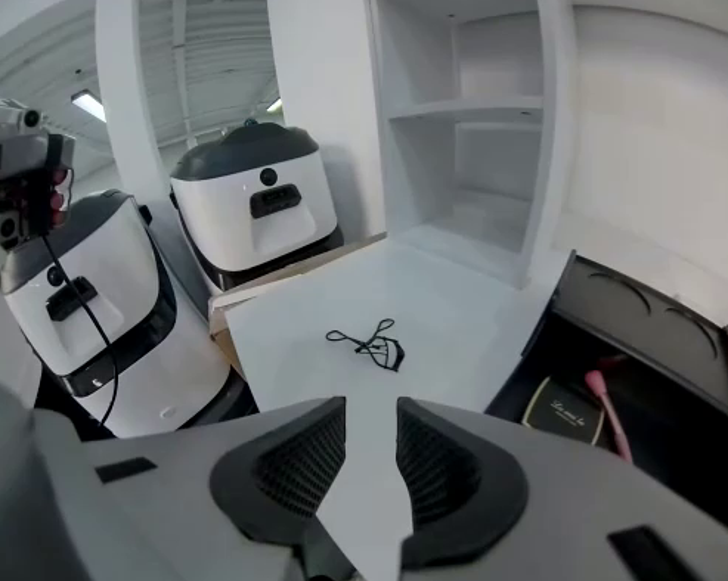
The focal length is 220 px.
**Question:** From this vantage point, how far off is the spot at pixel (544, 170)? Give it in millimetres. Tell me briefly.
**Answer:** The distance between the lens and the spot at pixel (544, 170) is 198 mm.

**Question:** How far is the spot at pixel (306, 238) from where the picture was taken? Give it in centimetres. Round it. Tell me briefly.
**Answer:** Looking through the camera, the spot at pixel (306, 238) is about 76 cm away.

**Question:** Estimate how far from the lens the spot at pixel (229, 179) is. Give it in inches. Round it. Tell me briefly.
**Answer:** Looking through the camera, the spot at pixel (229, 179) is about 21 in away.

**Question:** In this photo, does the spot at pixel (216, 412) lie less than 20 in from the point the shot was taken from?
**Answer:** no

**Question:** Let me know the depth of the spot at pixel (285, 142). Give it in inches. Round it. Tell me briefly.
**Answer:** Measured from the camera, the spot at pixel (285, 142) is 24 in away.

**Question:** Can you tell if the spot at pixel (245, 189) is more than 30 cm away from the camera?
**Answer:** yes

